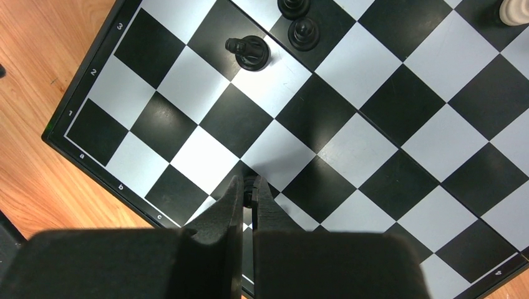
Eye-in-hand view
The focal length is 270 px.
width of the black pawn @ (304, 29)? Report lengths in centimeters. Just about 1.5 cm.
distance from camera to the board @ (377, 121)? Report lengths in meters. Looks like 0.144 m.
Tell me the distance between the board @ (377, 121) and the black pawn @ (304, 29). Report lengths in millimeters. Roughly 62 mm.
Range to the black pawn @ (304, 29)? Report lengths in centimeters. Its depth is about 13.1 cm.
